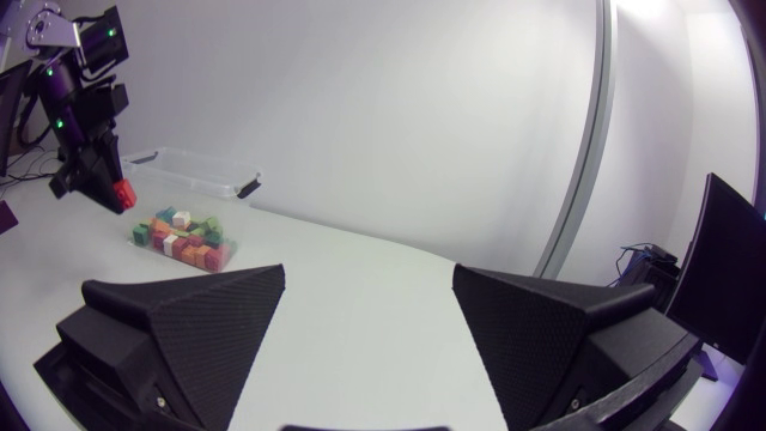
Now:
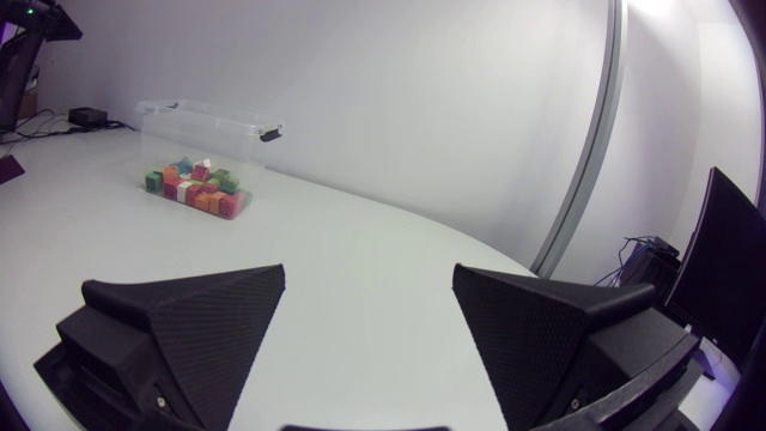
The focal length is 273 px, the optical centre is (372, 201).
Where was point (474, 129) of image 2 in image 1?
[461, 154]
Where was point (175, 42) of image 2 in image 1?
[155, 79]
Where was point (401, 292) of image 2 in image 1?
[387, 339]
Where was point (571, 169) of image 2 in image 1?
[564, 183]
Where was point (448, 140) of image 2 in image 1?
[435, 167]
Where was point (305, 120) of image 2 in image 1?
[289, 156]
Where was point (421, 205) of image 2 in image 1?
[411, 234]
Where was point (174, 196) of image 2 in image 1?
[162, 250]
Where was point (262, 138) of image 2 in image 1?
[239, 195]
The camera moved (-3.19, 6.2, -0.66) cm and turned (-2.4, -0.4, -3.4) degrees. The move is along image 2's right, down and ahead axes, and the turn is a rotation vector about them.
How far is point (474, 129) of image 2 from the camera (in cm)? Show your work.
Same point in image 1: (461, 154)
Lens distortion: too large to triangulate
Depth by eye ≈ 76.0 cm
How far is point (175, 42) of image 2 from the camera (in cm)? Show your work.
Same point in image 1: (155, 79)
Lens distortion: too large to triangulate
Depth by eye ≈ 64.7 cm
